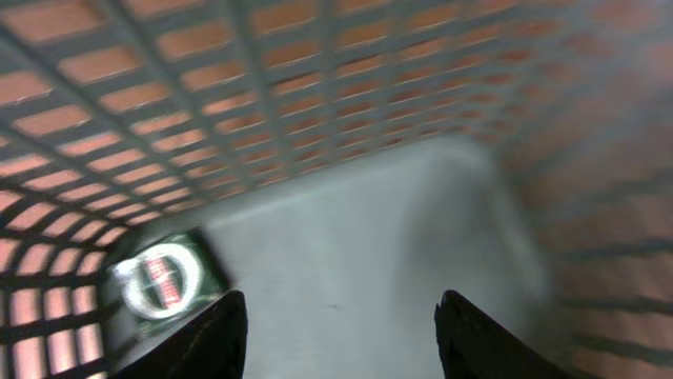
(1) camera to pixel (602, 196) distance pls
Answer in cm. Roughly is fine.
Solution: 21 cm
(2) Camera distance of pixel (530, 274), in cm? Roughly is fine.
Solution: 29 cm
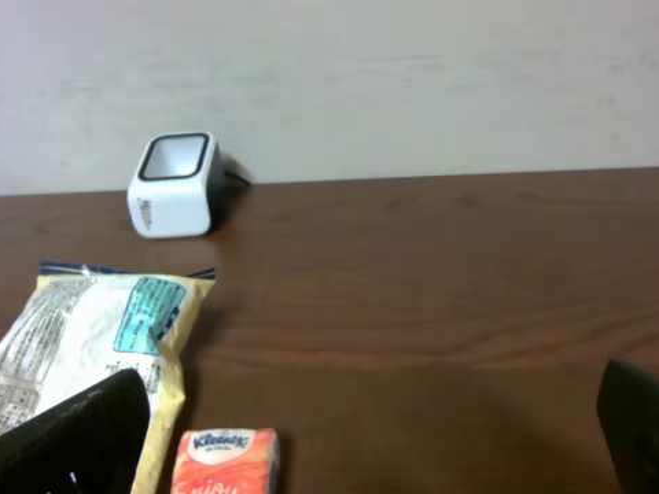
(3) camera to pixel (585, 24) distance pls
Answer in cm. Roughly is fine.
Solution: 48 cm
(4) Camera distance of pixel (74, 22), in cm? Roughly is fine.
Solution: 55 cm
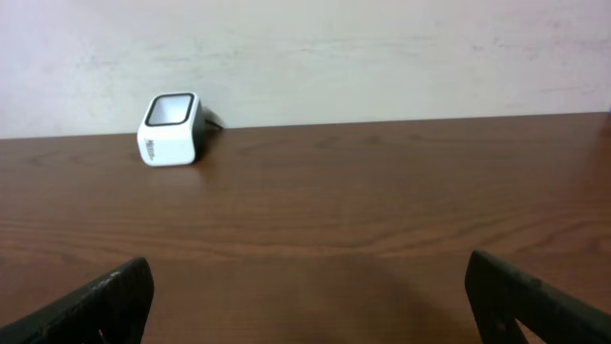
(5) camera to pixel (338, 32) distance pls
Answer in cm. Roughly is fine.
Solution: 53 cm
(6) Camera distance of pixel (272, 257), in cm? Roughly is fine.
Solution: 32 cm
